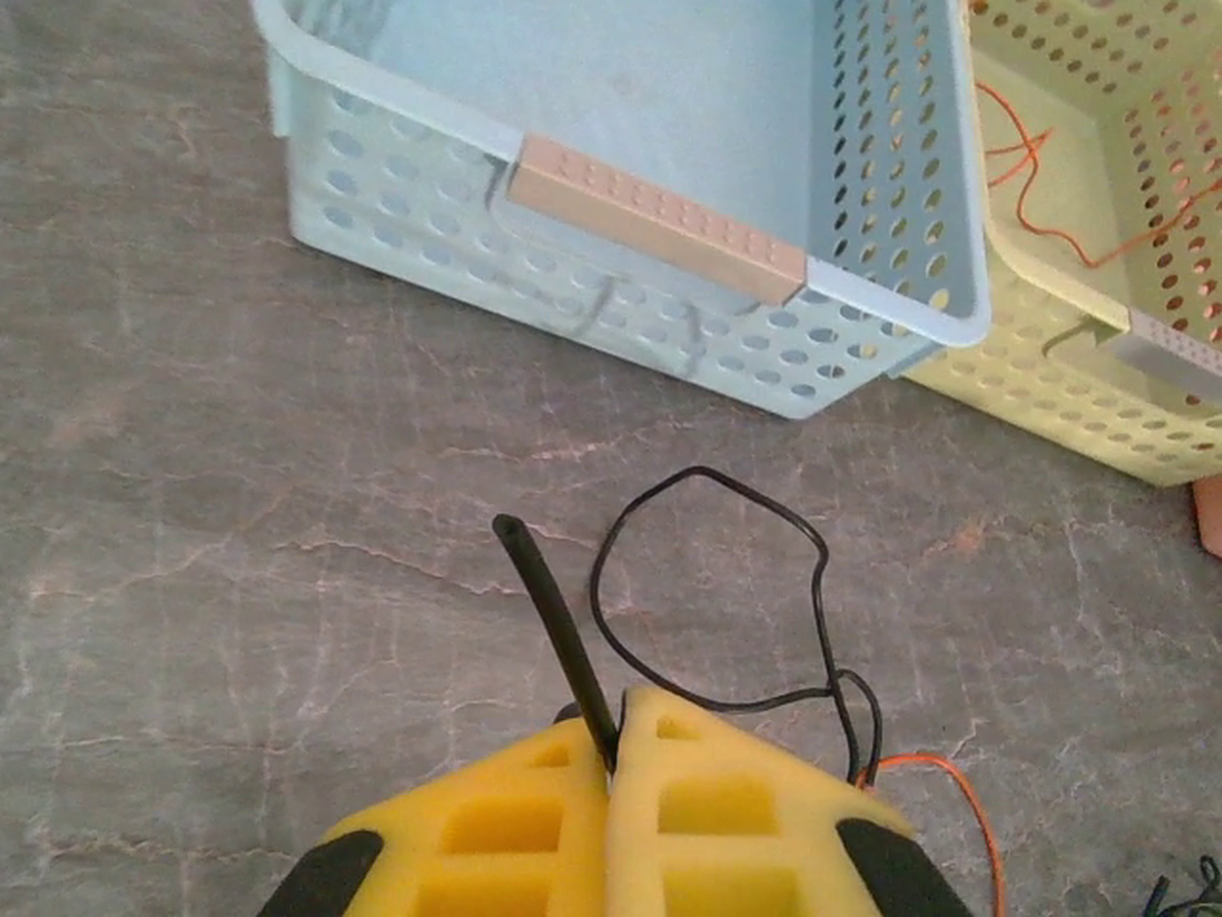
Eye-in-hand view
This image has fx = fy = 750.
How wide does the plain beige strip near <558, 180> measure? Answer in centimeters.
1.5 cm.

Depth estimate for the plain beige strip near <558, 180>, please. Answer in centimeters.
17.7 cm.

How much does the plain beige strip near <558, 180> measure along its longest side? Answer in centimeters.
7.8 cm.

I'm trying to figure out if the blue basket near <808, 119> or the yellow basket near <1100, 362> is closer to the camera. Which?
The yellow basket.

